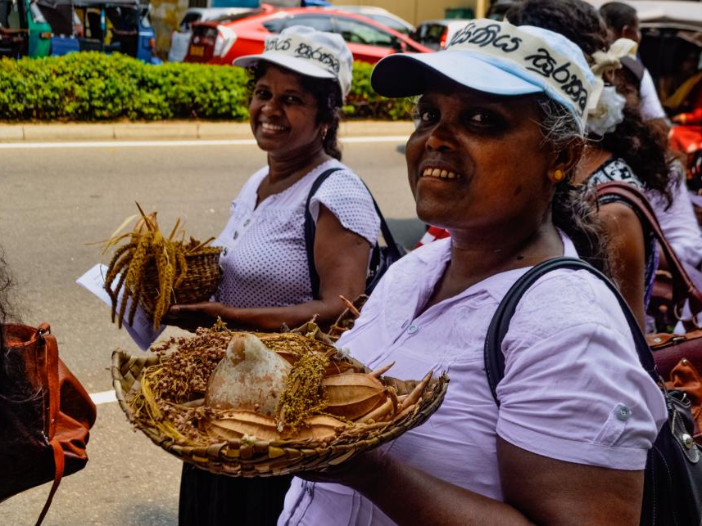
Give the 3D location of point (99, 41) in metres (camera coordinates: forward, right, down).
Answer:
(19.07, -5.46, -4.82)

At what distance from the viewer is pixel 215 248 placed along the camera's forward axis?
10.8ft

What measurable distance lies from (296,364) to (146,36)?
61.9 ft

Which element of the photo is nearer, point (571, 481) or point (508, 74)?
point (571, 481)

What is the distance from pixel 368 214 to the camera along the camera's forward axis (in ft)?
10.6

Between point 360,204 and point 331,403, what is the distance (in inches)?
63.1

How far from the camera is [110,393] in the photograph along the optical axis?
5.07 meters

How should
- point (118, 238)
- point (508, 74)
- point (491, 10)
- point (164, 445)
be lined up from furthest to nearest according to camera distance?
point (491, 10) → point (118, 238) → point (508, 74) → point (164, 445)

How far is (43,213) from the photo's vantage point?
853 centimetres

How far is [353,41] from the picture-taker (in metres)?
16.9

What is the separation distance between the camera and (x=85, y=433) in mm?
2225

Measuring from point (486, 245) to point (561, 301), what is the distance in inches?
14.1

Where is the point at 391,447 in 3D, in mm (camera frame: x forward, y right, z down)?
(1813, 85, 382)

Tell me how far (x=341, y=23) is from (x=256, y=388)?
52.7 ft

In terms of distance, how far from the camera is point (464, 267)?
2070 millimetres

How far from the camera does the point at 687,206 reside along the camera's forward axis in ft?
12.9

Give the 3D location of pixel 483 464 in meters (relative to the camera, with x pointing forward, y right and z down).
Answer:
(1.72, 0.26, 0.40)

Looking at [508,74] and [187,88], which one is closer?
[508,74]

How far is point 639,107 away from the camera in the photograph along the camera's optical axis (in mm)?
3698

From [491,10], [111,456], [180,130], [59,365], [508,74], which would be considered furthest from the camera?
[491,10]

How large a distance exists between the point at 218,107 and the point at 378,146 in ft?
8.74

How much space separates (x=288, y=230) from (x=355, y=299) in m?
0.42
